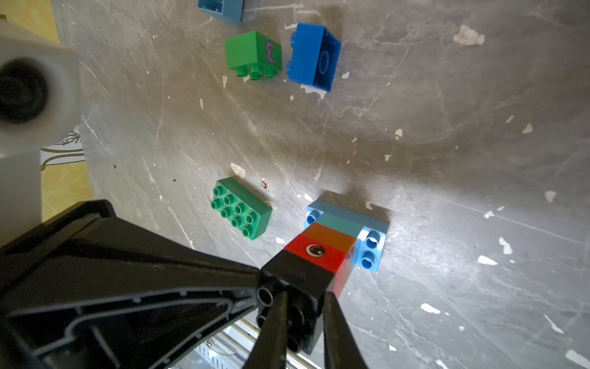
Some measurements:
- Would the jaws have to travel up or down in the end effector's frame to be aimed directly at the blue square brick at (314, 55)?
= up
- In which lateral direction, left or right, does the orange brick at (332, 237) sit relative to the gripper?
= right
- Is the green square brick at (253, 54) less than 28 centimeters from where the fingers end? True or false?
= true
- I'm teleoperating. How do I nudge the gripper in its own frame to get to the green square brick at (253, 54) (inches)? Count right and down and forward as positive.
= [-1.4, -3.9, 4.1]
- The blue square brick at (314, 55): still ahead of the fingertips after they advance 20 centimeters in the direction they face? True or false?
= false
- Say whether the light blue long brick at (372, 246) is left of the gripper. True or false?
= false
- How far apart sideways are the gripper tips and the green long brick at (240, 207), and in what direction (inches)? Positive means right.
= -2.3
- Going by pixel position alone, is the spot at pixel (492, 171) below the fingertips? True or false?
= false
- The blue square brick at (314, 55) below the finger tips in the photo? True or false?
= false
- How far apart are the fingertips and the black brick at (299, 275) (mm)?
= 15
